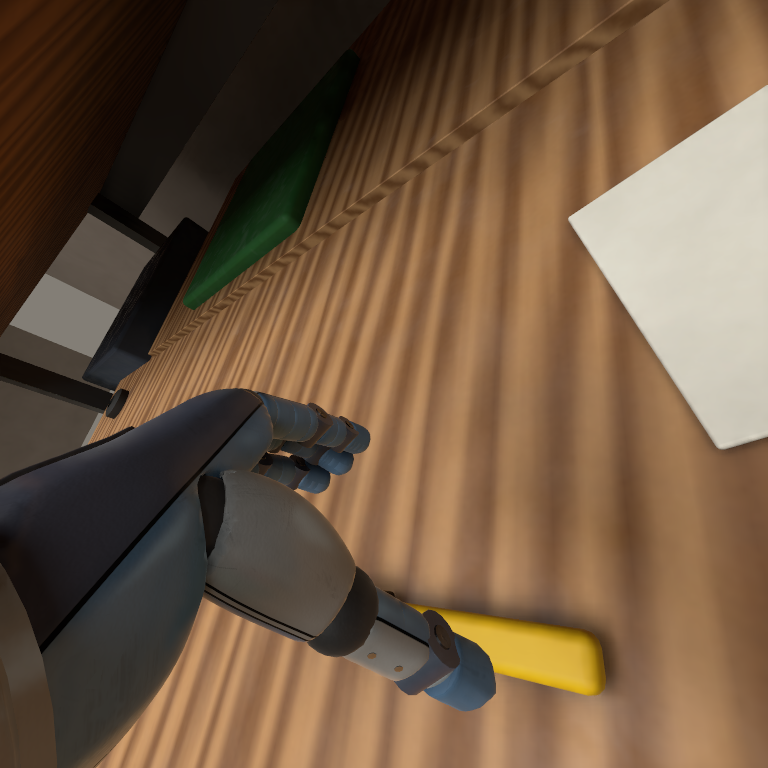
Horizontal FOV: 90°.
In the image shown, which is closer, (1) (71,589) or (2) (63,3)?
(1) (71,589)

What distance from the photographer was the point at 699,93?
0.785ft

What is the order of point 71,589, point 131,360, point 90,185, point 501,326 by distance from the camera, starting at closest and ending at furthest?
point 71,589 → point 501,326 → point 131,360 → point 90,185

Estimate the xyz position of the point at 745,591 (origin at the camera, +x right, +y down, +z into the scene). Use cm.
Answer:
(13.1, 7.5, 13.8)

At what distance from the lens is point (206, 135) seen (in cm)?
196.1

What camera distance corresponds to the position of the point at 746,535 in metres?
0.144

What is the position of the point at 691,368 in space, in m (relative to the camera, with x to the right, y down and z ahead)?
(0.142, -0.007, 0.176)

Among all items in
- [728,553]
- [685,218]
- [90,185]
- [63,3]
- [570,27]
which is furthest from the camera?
[90,185]

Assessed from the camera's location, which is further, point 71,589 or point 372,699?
point 372,699

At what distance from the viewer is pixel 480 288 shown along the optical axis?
0.299 metres

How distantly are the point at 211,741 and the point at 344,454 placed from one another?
283mm

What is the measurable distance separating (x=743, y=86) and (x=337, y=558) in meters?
0.335

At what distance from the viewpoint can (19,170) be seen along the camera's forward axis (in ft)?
2.140

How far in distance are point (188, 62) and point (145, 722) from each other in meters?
1.727

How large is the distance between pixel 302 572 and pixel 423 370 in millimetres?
238

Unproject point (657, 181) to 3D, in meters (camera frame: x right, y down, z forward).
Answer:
(0.165, -0.122, 0.229)

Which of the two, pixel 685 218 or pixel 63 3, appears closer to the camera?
pixel 685 218

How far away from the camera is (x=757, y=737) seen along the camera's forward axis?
12.3 cm

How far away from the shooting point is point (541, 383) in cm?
22.8

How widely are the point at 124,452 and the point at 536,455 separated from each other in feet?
0.646

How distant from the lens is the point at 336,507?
30.4 centimetres

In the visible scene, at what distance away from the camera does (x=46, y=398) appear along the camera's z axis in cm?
606.2

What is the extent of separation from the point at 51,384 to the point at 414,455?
1.799m
